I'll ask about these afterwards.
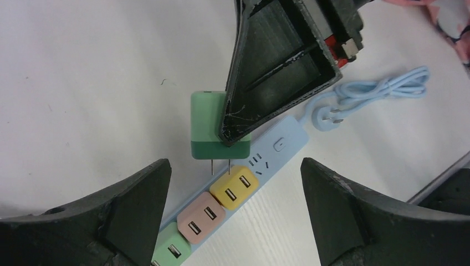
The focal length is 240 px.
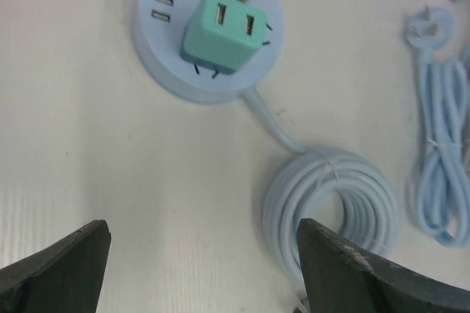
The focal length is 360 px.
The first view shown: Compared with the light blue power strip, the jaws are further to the left in the image.
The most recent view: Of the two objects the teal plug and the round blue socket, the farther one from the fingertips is the round blue socket.
